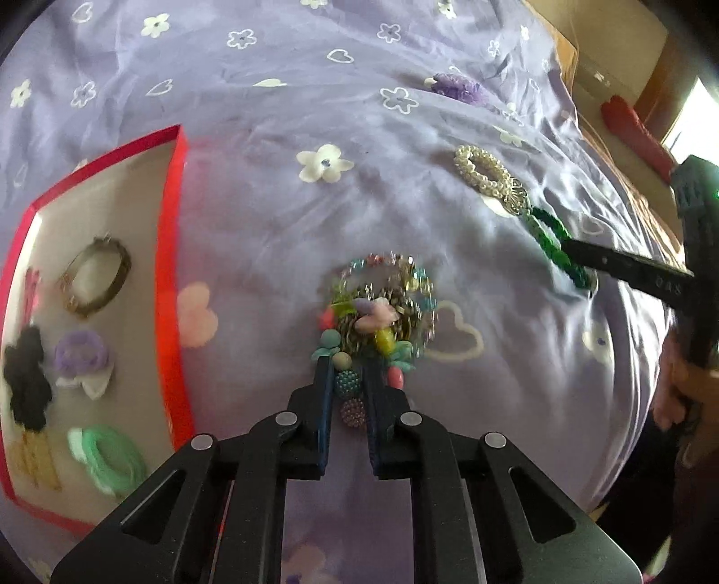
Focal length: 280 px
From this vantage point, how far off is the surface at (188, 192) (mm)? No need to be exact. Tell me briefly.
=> About 169 millimetres.
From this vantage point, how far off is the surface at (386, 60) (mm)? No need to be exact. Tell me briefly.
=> About 301 millimetres.
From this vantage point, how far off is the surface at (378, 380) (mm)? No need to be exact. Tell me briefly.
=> About 98 millimetres.
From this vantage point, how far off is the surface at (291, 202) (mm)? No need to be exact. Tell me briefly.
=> About 173 millimetres.
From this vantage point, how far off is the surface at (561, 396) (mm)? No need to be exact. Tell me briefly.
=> About 121 millimetres.
